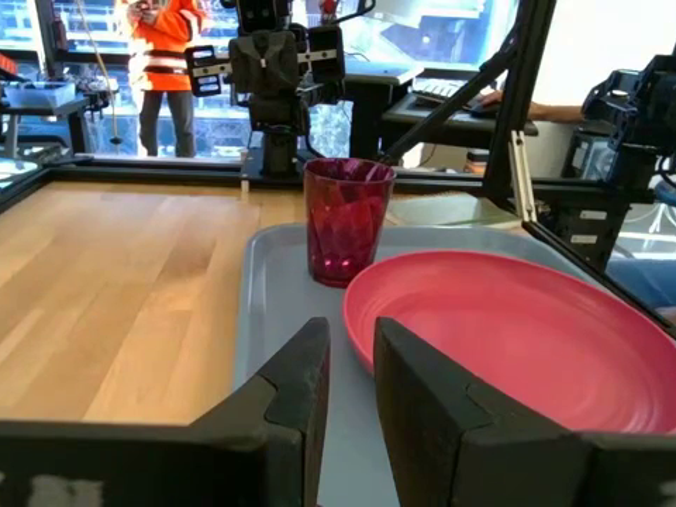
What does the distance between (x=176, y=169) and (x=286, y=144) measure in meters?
0.196

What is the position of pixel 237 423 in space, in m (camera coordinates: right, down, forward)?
(-0.013, 0.022, 0.058)

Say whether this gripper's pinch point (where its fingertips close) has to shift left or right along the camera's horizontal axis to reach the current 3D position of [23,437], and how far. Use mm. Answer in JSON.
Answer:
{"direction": "left", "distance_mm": 27}

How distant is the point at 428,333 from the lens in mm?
385

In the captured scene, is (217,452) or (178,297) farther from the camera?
(178,297)

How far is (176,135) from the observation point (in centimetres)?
308.3

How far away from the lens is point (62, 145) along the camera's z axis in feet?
7.964

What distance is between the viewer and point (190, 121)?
3.058 m

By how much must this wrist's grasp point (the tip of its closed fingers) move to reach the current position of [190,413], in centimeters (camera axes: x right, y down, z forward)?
(-10.1, 8.7, 18.8)

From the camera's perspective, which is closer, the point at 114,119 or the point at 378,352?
the point at 378,352

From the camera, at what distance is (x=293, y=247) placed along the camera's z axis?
54.1cm

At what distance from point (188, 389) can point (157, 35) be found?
10.390 ft

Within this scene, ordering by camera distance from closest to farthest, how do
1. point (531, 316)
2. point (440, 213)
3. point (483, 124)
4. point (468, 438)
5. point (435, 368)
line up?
point (468, 438)
point (435, 368)
point (531, 316)
point (440, 213)
point (483, 124)

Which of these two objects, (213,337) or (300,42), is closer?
(213,337)

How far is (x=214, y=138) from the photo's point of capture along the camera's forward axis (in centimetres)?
312.0

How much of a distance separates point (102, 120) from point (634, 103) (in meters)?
2.601

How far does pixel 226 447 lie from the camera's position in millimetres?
35

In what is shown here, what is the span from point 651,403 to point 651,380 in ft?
0.071

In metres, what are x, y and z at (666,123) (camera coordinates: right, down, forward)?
(0.537, -0.214, 0.781)

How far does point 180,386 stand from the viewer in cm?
32.0

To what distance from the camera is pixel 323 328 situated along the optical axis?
95 mm

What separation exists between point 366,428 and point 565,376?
159mm

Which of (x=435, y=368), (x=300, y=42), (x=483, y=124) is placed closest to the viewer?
(x=435, y=368)

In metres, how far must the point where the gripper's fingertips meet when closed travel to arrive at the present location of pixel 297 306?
0.320

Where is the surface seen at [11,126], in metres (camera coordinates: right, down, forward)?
(-1.722, -0.674, 2.278)

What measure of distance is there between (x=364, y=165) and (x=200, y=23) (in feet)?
9.960

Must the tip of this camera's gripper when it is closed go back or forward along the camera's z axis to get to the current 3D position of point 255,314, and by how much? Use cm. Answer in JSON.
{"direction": "forward", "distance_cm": 27.9}
